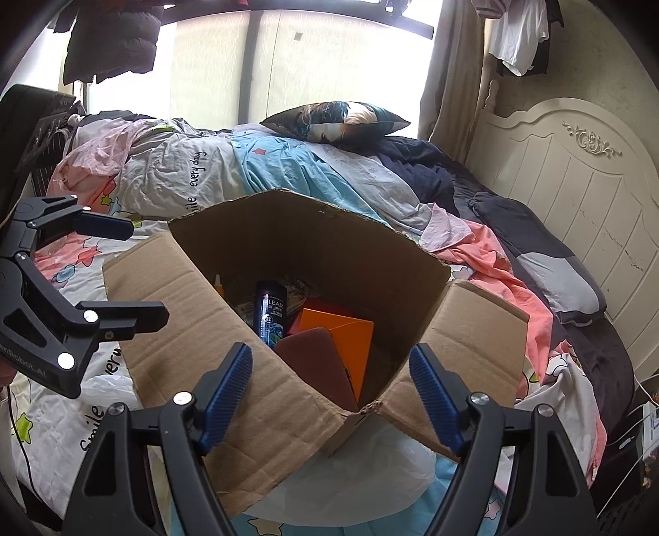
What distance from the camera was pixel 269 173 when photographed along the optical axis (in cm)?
53.8

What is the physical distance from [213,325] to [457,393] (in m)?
0.131

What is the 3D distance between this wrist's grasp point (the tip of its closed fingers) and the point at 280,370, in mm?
29

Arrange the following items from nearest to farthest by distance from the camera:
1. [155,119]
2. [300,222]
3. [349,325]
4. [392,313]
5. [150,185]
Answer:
[349,325] → [392,313] → [300,222] → [150,185] → [155,119]

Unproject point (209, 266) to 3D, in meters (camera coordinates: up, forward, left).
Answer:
(0.020, 0.297, 0.154)

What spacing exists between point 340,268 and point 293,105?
1.220 metres

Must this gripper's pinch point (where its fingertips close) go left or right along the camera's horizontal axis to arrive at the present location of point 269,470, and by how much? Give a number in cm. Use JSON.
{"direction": "left", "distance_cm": 2.7}

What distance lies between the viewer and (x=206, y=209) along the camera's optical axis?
24.9 cm

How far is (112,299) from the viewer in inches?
5.44

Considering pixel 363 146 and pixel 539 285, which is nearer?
pixel 539 285

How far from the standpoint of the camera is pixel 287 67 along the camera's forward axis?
0.936m

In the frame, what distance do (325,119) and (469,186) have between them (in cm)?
78.5

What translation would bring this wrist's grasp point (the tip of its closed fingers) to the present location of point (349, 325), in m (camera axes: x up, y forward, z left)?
(-0.008, 0.126, -0.019)

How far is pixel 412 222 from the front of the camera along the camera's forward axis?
0.555 m

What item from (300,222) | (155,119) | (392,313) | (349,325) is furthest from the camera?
(155,119)

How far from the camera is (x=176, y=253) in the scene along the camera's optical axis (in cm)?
18.2

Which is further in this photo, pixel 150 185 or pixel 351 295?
pixel 150 185

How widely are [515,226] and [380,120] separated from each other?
0.551m

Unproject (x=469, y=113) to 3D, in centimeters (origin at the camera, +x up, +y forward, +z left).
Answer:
(96.0, 104.0, -79.5)

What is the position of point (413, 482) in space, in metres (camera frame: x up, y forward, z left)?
(-0.188, 0.173, -0.078)

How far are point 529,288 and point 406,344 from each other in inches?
18.59

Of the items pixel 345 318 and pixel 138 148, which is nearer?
pixel 345 318

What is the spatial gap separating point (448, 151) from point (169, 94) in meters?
1.612

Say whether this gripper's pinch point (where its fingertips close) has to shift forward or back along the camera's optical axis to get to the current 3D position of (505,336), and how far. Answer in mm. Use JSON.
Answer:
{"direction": "forward", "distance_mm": 21}

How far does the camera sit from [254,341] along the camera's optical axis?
5.25 inches

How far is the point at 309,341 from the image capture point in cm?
24.0

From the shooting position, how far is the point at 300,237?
12.92 inches
